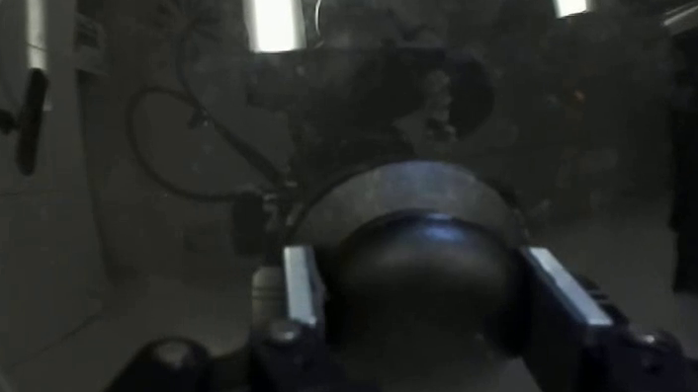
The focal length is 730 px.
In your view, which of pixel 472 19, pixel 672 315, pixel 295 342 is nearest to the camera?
pixel 295 342

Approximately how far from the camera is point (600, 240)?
0.21 m

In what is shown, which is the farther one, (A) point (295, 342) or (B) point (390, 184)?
(B) point (390, 184)

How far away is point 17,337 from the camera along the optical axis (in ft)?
0.67

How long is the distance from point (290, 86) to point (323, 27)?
0.058ft

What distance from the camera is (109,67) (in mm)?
188

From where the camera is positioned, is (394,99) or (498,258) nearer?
(498,258)

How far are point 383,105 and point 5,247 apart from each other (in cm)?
11.3

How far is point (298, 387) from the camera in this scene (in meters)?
0.11

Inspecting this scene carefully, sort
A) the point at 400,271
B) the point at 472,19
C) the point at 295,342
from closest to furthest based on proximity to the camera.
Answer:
the point at 295,342 < the point at 400,271 < the point at 472,19

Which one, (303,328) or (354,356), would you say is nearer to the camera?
(303,328)

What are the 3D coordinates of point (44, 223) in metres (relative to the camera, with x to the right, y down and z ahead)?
(-0.086, 0.008, 0.197)

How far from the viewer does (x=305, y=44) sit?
19.1 centimetres

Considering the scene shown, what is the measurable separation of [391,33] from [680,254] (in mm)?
104

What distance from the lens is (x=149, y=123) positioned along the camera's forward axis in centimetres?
19.3

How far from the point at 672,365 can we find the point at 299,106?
0.11 metres

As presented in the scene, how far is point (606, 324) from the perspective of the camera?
0.14m

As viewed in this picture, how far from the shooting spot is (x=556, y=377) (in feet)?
0.48

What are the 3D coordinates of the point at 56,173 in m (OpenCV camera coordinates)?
(-0.081, -0.006, 0.194)

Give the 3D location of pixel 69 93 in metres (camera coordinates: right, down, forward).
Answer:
(-0.075, -0.028, 0.189)

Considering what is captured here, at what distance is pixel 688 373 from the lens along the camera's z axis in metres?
0.12

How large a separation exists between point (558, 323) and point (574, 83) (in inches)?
3.11

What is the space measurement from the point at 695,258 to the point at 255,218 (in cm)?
12.5
